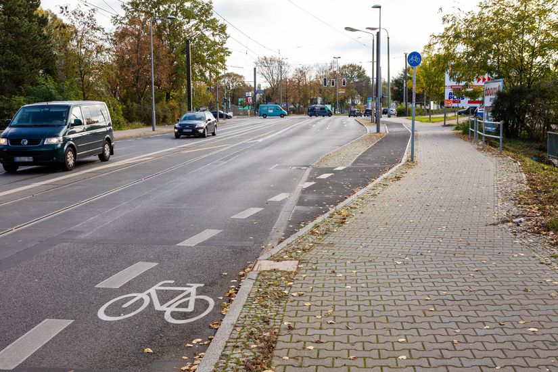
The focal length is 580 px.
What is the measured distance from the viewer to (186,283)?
6.19m

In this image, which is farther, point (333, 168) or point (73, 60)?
point (73, 60)

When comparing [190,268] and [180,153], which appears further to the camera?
[180,153]

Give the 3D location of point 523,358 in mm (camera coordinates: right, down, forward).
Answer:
(1693, 1195, 3990)

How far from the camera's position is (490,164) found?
1650cm

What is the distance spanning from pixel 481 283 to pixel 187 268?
3236mm

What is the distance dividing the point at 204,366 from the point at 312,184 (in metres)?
9.77

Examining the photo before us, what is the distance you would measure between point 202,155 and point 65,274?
590 inches

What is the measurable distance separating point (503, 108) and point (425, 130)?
458 inches

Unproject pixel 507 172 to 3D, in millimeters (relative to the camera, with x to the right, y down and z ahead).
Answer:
(5763, -333, 14547)

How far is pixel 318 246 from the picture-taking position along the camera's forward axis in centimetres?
740

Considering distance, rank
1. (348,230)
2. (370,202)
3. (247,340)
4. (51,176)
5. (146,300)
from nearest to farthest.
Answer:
(247,340) → (146,300) → (348,230) → (370,202) → (51,176)

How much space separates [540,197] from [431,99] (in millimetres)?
54975

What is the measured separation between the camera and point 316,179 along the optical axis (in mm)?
14617

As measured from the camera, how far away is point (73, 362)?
4.25 m

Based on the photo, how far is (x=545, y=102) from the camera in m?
24.7

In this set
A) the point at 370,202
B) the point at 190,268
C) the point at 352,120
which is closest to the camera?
the point at 190,268

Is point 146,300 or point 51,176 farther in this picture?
point 51,176

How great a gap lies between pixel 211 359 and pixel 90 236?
4.81 metres

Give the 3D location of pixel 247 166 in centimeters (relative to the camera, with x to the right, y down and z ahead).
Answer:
(-99, -62, 1789)

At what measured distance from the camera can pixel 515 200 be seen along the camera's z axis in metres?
10.5

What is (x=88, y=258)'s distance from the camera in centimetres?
716

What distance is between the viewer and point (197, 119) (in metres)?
34.1
